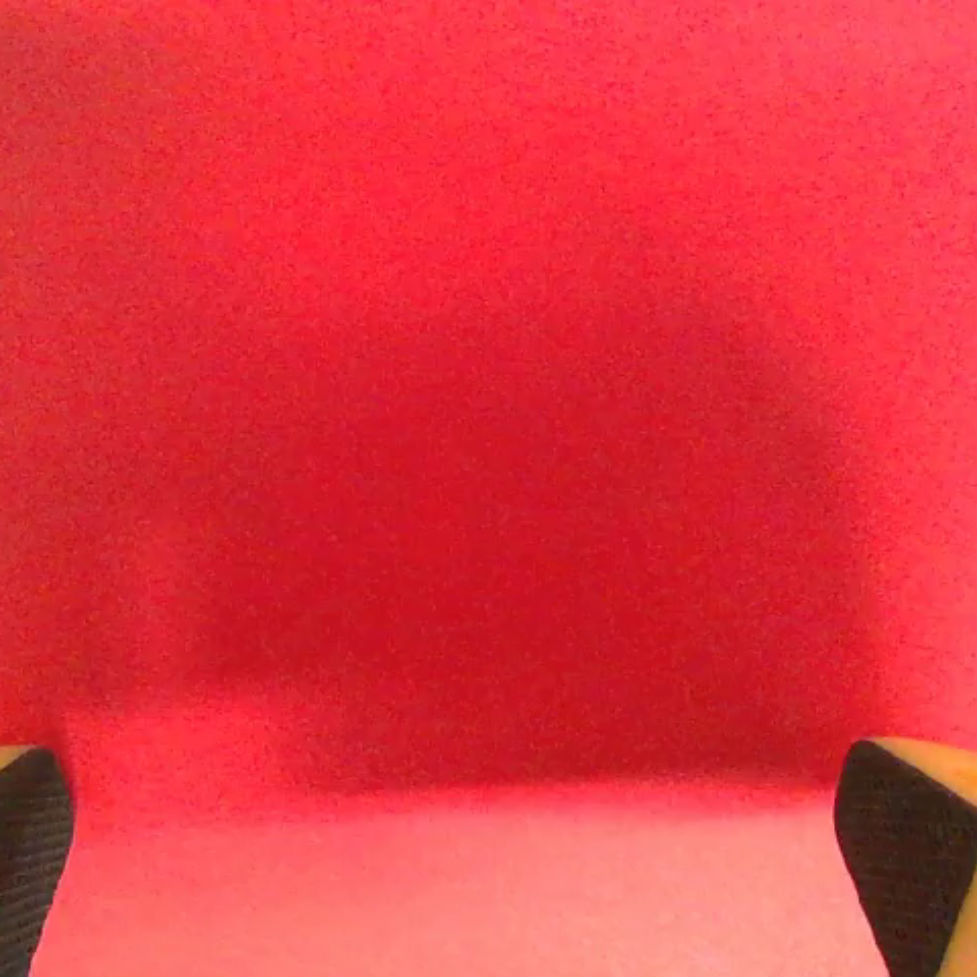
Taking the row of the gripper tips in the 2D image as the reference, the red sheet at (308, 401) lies above it.
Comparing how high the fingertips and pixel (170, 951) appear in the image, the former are higher.
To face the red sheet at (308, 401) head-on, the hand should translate 1.7 cm left and 4.0 cm up.
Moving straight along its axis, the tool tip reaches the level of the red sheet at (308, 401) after 2.0 cm.
